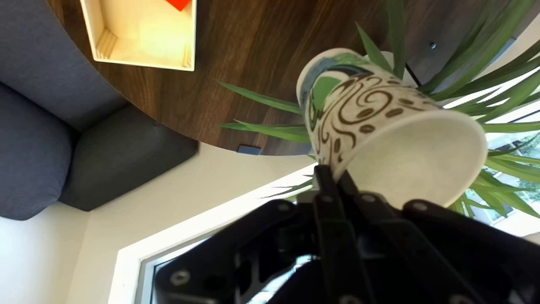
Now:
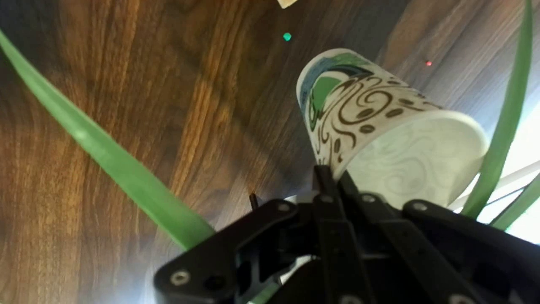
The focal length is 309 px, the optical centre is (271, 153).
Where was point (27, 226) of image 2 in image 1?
[217, 61]
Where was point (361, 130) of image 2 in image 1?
moved
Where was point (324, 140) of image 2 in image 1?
moved
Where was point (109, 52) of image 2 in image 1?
out of view
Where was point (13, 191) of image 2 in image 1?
[220, 33]
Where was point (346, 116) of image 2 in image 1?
moved
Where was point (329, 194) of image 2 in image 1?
on the gripper
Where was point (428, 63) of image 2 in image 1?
out of view
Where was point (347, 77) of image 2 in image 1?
moved
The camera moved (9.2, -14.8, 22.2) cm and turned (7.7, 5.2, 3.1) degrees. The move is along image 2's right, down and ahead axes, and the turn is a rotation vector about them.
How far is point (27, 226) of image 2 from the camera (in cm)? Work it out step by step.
Match in image 1: (217, 61)
Lens distortion: small
Without the rotation = (217, 61) rotated by (-7.7, -5.2, -3.1) degrees = (186, 107)
Shift in x = 186 − 27 = 159 px
Pixels from centre = 186 − 271 = -85 px
Depth = (focal length × move right − pixels from centre × move ahead) / shift = (309 × 9.2 − (-85) × 22.2) / 159 = (2842.8 − (-1887)) / 159 = 4729.8 / 159 = 29.7 cm
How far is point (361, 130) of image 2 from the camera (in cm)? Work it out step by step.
Match in image 1: it moved, so can't triangulate
Depth by eye ≈ 14.8 cm
